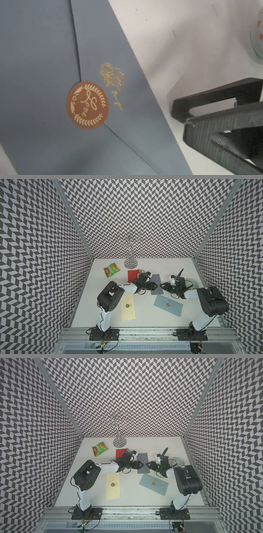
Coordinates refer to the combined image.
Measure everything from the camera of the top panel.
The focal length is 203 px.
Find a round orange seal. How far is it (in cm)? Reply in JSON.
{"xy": [87, 105], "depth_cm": 14.5}
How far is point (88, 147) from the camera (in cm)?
13.9
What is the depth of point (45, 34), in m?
0.138
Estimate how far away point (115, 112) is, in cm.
15.6
